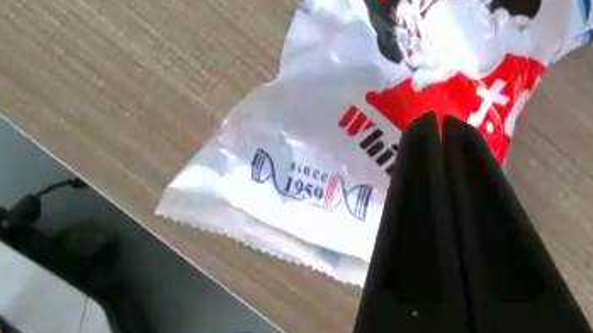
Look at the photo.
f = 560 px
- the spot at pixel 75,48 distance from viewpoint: 247 mm
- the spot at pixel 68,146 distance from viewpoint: 252 mm
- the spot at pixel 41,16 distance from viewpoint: 247 mm
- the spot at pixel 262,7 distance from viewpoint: 233 mm
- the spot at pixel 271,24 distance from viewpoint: 234 mm
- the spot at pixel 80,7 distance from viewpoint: 244 mm
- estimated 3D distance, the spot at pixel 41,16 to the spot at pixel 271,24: 94 mm
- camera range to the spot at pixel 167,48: 241 mm
